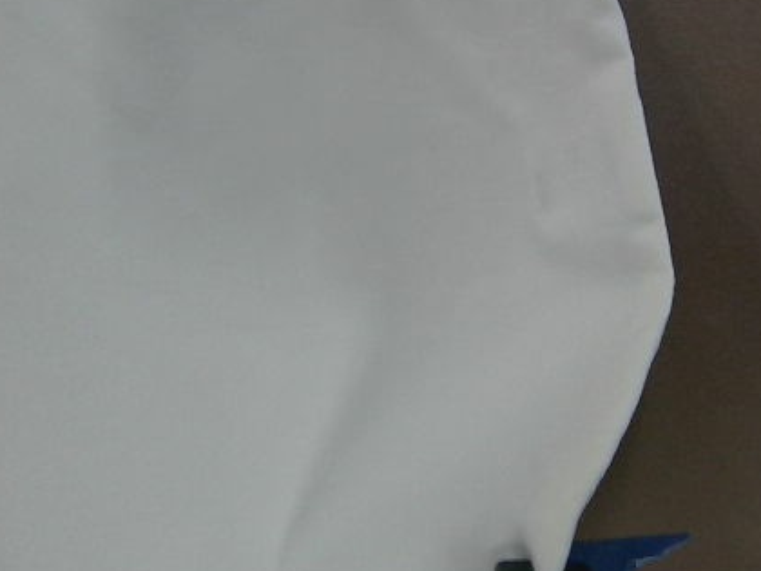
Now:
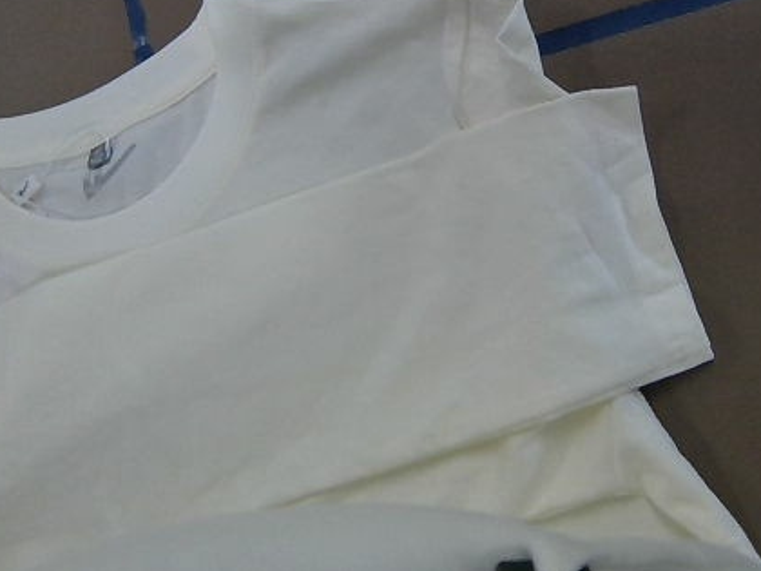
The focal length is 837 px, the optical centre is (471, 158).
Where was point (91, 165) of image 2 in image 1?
out of view
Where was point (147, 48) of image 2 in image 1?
out of view
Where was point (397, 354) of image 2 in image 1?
out of view
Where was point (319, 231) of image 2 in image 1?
out of view
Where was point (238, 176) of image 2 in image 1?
out of view
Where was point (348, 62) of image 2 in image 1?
out of view
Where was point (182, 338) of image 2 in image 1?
out of view
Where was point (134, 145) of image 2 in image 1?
out of view
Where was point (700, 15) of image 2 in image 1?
out of view
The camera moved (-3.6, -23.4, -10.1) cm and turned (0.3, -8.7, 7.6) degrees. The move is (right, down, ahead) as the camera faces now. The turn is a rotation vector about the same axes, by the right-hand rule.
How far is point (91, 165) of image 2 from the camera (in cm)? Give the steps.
In image 1: out of view, so can't triangulate
Depth ≈ 41.5 cm
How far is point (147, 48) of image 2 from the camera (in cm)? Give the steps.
In image 1: out of view, so can't triangulate
Depth ≈ 42.1 cm
